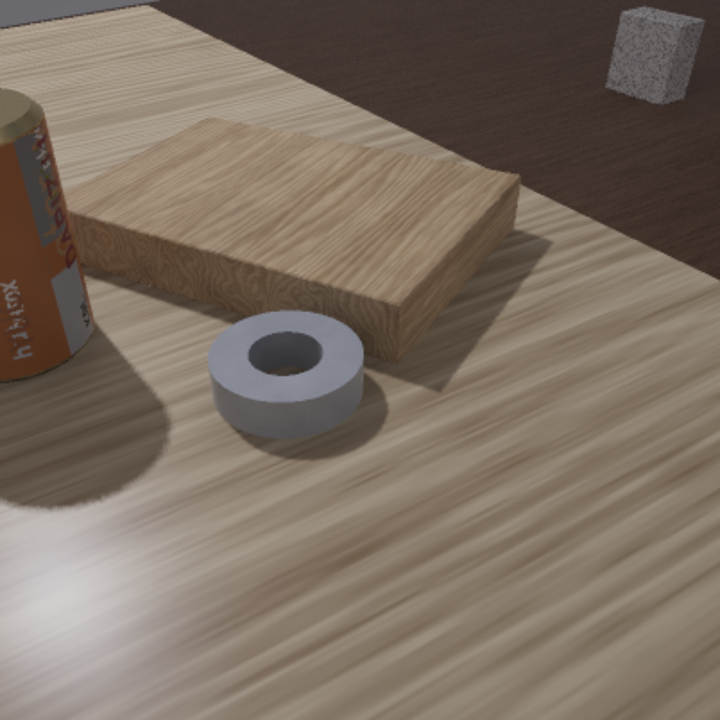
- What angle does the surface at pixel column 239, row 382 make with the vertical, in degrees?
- 89°.
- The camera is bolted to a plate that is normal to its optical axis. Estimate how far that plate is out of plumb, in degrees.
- 36°.
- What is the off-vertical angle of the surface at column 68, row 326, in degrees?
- 0°.
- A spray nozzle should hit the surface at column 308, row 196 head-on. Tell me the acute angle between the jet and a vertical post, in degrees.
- 0°.
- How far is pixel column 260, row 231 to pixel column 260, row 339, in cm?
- 8 centimetres.
